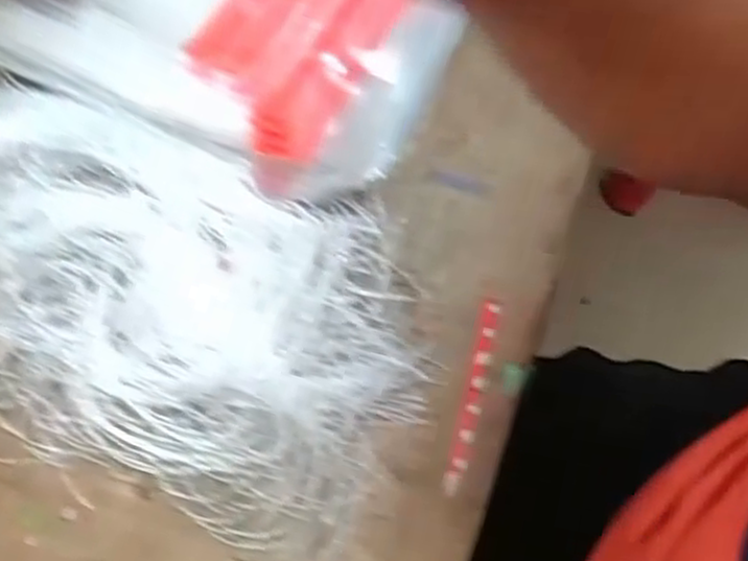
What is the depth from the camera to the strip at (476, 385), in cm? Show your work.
Edge pixels: (494, 300), (451, 496)
True size across the line of sight ~ 8.7 cm
Size in the image = sqrt((494 - 451)**2 + (496 - 300)**2) = 201 px
Focal length ~ 810 px
Depth = focal length * true size / size in the image = 810 * 8.7 / 201 = 35.1 cm
